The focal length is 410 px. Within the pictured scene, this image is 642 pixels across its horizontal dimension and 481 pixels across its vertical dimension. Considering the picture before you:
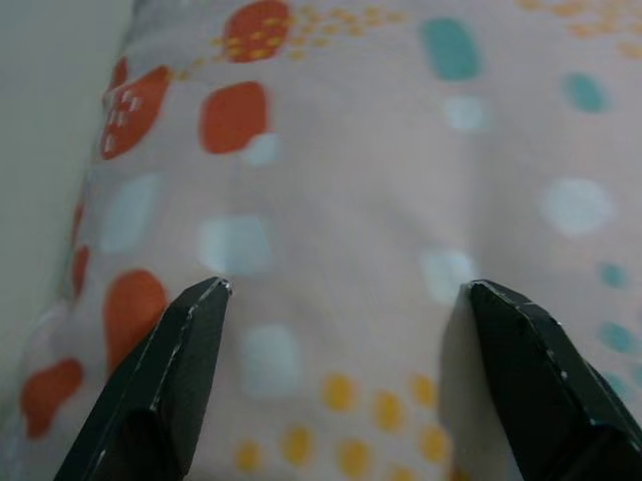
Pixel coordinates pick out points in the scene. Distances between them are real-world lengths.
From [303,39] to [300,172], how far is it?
0.167 ft

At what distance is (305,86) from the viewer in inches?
5.14

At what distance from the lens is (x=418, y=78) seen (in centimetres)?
12.8

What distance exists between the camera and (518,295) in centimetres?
9.6

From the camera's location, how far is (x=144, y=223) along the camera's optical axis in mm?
119

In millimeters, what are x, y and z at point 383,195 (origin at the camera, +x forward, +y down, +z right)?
(116, -13, 17)

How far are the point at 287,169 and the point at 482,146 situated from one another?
0.189ft

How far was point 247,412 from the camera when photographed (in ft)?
0.33

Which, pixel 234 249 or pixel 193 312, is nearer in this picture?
pixel 193 312

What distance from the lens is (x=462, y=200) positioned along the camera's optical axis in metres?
0.12

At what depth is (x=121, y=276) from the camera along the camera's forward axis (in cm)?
11.3

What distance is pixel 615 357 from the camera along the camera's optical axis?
0.331 feet

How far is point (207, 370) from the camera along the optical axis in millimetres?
96

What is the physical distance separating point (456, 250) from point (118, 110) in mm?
124

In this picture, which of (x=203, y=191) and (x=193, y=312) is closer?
(x=193, y=312)

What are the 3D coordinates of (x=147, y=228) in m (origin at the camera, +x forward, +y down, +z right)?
(0.118, -0.004, -0.050)

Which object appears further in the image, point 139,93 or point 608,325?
point 139,93

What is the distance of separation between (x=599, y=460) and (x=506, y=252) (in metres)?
0.06

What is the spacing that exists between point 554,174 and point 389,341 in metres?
0.07

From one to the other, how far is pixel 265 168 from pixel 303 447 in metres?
0.08

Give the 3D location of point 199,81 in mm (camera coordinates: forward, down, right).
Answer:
(141, -55, -43)
